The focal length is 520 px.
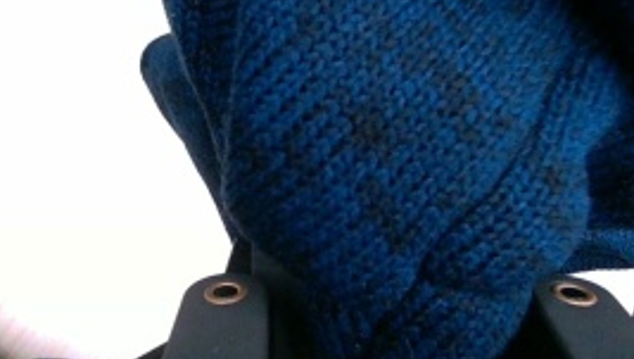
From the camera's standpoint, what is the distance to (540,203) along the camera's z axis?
6.4 cm

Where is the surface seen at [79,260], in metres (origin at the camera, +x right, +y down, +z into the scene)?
(-0.152, 0.052, 0.330)

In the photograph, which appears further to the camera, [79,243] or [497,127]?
[79,243]

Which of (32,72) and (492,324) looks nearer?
(492,324)

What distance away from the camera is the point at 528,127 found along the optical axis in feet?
0.210

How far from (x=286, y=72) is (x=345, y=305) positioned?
0.031m

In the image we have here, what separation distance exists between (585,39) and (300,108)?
3.8 cm

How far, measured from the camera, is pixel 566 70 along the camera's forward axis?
0.216ft

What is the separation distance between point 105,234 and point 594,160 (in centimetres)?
32.1

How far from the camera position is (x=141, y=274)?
33.1cm

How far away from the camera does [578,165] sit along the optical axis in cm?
6.6

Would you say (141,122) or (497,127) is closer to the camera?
(497,127)

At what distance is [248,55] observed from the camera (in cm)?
6.2

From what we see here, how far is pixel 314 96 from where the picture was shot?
6.1 centimetres

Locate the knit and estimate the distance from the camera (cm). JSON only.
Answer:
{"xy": [438, 131], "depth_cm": 6.2}

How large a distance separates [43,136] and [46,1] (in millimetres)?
116

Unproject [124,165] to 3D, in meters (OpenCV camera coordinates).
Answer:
(-0.132, -0.010, 0.354)

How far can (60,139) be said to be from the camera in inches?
14.01
